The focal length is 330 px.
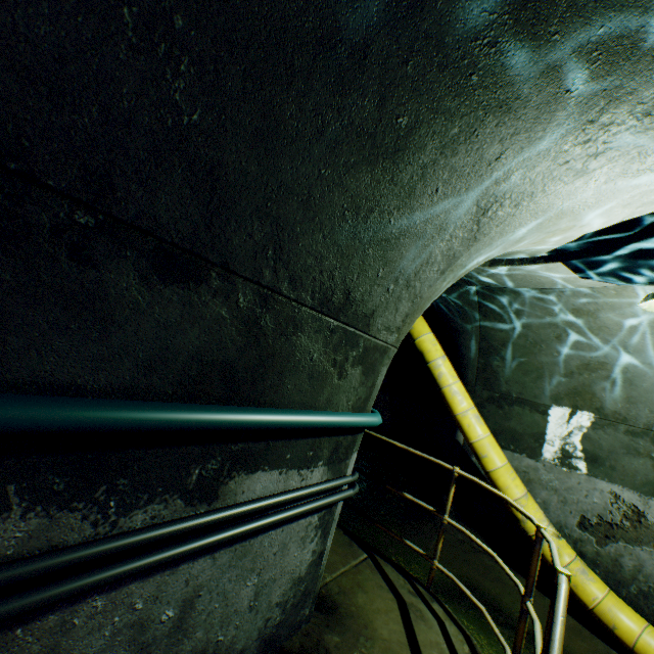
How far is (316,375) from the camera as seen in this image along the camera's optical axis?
6.59 ft

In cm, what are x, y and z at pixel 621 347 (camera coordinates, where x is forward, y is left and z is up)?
(466, -420, -30)

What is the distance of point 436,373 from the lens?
18.9ft

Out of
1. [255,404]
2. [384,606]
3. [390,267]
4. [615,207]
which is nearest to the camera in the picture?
[255,404]

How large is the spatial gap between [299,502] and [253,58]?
231cm

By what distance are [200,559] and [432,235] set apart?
2.22 m

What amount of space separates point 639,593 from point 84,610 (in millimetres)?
6484

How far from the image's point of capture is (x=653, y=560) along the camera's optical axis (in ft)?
14.2

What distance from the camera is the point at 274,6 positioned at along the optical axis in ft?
3.13

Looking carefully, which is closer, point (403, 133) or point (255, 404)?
point (403, 133)

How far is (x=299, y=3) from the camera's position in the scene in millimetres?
976

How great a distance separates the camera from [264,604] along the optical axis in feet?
6.77

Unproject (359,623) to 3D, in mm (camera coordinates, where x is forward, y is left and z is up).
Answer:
(2666, -262, -2420)

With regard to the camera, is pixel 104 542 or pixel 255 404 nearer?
pixel 104 542

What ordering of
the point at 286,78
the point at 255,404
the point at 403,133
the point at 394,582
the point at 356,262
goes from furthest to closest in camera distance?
the point at 394,582, the point at 356,262, the point at 255,404, the point at 403,133, the point at 286,78

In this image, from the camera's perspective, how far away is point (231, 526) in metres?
1.61

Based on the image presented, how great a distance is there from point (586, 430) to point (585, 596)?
224 cm

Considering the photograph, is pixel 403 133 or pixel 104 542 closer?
pixel 104 542

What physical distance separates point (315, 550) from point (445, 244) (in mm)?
2408

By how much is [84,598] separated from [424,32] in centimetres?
243

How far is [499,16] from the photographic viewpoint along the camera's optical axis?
1225 millimetres

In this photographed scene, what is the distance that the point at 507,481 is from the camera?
5098 millimetres

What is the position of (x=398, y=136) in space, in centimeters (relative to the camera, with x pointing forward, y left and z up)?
(146, -32, 85)
